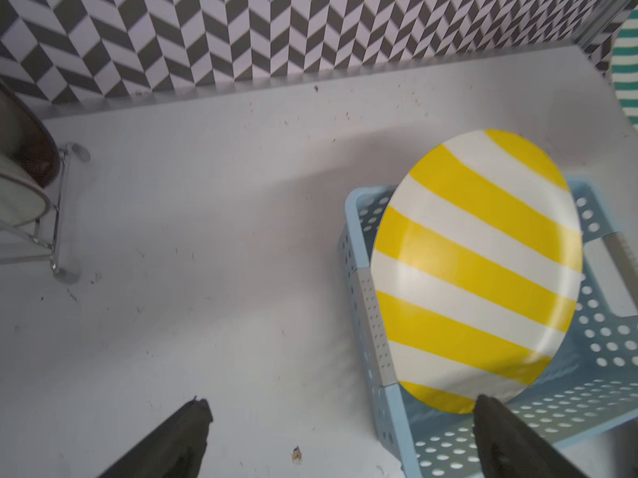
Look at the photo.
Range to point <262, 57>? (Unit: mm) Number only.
362
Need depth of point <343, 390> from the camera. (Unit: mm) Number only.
250
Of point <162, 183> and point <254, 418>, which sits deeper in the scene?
point <162, 183>
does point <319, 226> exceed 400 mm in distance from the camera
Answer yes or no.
No
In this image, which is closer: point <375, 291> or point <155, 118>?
point <375, 291>
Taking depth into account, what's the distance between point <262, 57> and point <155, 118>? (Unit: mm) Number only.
156
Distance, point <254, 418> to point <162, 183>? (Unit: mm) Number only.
246
